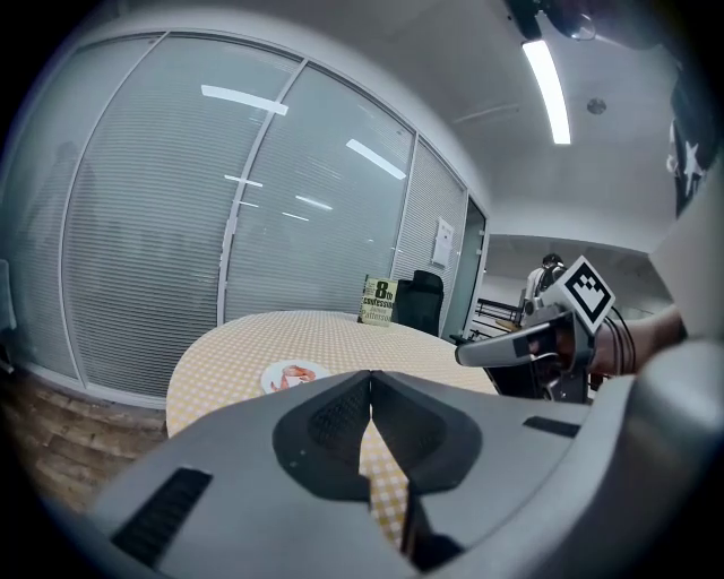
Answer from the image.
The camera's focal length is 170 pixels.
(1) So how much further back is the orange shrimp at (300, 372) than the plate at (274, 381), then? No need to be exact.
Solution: 0.05m
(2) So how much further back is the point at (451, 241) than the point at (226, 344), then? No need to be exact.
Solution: 1.41m
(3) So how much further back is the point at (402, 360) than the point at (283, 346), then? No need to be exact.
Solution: 0.07m
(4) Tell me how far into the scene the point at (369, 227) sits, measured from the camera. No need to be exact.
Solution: 1.15m
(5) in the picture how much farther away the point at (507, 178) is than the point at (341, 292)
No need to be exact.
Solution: 1.05m
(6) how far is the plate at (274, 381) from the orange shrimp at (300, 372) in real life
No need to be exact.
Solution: 0.07m
